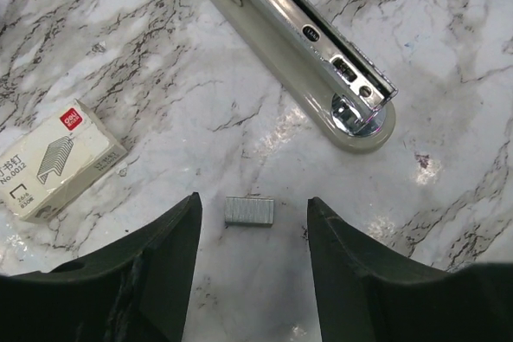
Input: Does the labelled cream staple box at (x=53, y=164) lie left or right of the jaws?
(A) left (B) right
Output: A
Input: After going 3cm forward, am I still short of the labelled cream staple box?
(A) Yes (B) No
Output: B
